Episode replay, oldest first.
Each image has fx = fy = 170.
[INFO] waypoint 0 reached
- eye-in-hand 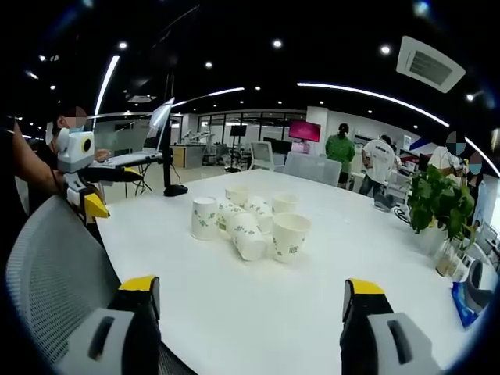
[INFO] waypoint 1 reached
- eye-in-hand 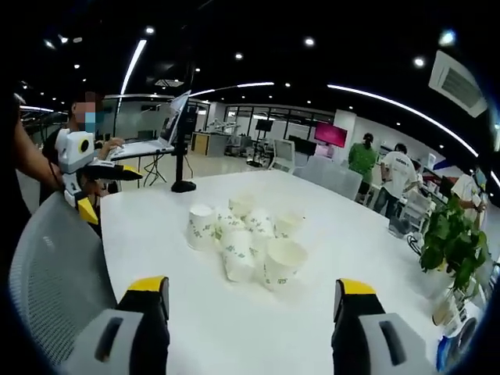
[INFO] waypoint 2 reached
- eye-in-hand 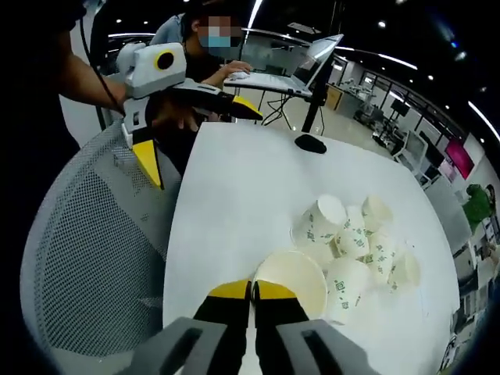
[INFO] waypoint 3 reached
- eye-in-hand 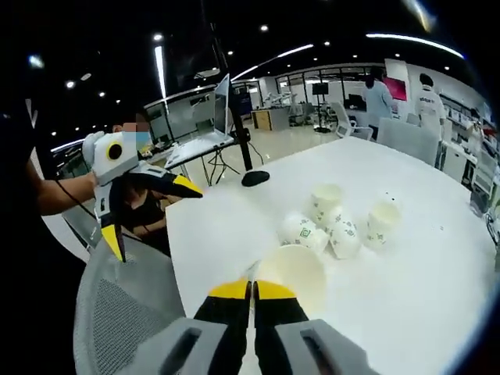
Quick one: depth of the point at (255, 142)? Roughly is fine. 395 cm.
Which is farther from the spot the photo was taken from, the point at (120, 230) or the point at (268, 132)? The point at (268, 132).
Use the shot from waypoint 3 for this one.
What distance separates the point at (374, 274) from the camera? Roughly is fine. 22 cm.
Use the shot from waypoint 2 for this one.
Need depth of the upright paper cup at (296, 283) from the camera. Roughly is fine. 13 cm.
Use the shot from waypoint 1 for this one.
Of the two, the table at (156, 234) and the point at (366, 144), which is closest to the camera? The table at (156, 234).
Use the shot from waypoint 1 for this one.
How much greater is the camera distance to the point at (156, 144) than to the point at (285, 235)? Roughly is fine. 26 cm.
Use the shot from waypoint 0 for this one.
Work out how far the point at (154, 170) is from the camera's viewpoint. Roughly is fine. 447 cm.
